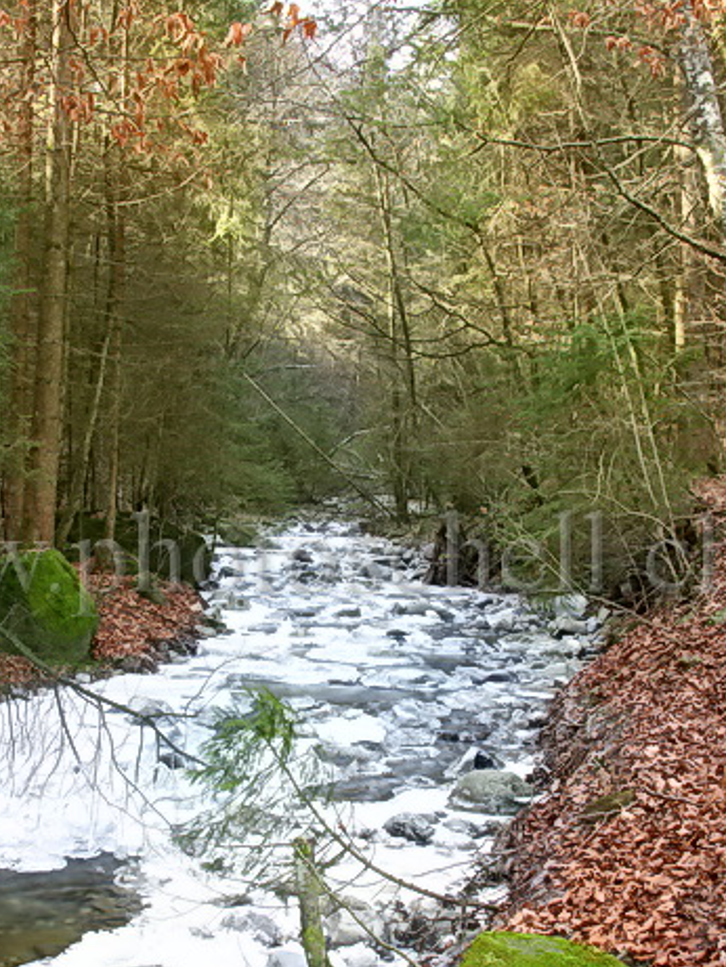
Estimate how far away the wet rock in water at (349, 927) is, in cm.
627.3
